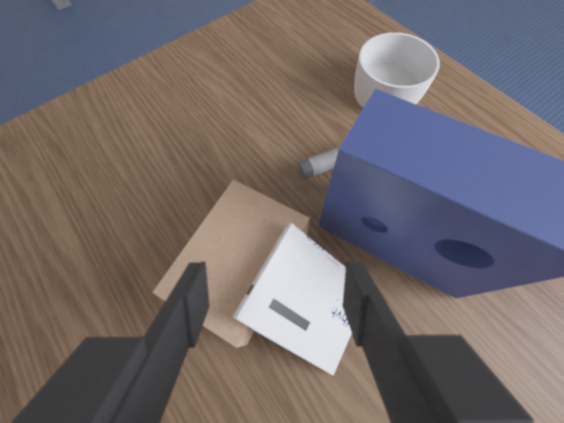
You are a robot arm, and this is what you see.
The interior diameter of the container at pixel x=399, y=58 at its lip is 7 cm.
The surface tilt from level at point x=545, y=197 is 0 deg.
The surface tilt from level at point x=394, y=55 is 86 deg.
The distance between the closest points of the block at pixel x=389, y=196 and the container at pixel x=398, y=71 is 9 cm.
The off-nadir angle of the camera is 23 deg.
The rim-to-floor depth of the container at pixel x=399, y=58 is 3 cm.
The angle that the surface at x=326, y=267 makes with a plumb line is 53 deg.
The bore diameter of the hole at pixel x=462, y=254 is 3 cm.
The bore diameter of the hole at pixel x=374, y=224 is 2 cm.
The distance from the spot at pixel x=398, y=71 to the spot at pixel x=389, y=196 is 22 cm.
